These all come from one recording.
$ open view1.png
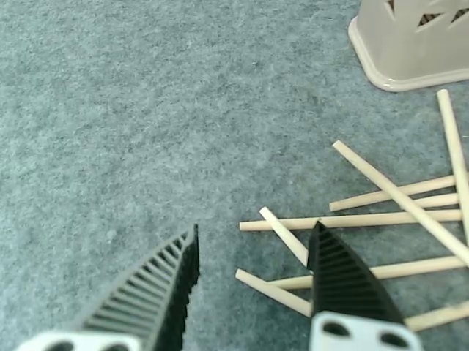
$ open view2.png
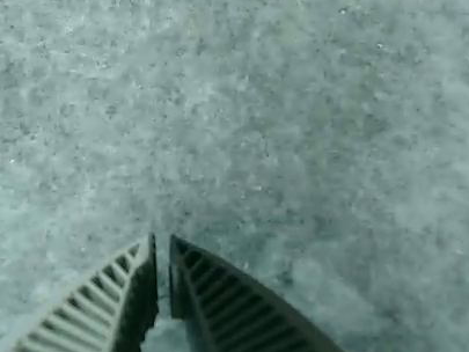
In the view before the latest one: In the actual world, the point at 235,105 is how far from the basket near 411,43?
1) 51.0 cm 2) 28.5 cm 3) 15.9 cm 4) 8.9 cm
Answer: 4
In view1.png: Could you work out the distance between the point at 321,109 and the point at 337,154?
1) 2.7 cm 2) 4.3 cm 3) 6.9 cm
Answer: 1
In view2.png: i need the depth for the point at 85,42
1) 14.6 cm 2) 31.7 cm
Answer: 1
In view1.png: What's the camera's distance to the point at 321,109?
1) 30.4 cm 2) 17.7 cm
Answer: 2
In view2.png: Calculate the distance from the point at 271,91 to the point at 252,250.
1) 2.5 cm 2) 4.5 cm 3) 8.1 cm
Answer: 2
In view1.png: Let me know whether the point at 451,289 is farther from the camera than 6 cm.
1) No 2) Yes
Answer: 2
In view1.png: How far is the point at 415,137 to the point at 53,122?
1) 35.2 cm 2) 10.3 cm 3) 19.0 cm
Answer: 3
